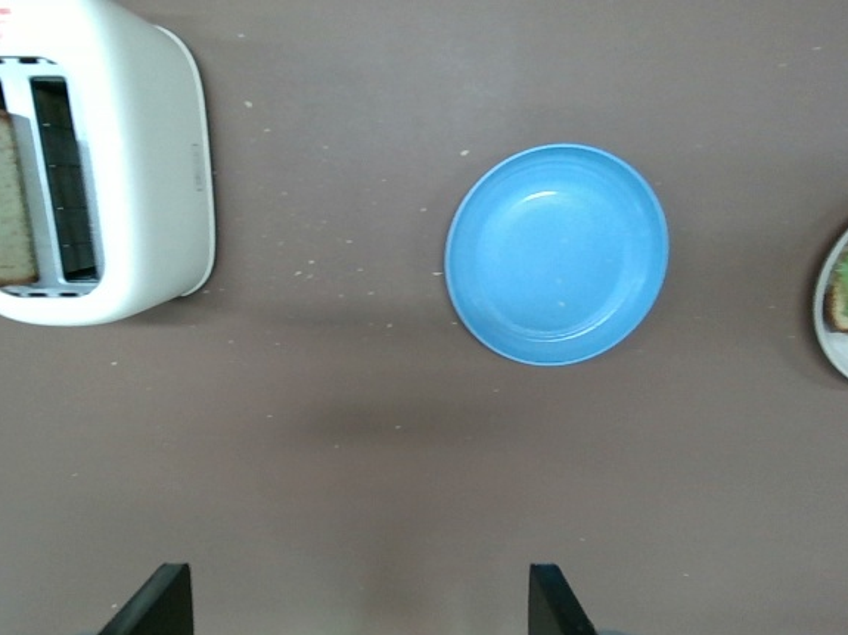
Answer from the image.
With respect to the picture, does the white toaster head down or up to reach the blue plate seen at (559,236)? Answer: down
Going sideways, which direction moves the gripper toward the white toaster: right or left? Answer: left
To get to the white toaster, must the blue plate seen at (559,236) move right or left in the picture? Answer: left
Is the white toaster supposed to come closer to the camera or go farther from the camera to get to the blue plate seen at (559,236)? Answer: farther
